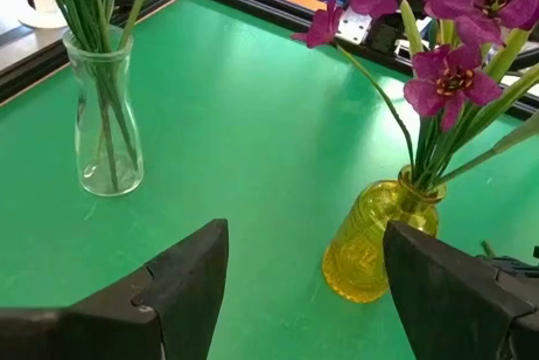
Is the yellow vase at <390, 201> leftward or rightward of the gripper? right
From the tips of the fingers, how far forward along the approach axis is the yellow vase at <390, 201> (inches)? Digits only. 5.9
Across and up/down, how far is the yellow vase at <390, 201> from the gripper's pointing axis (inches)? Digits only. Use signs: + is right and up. 3.2, -2.2
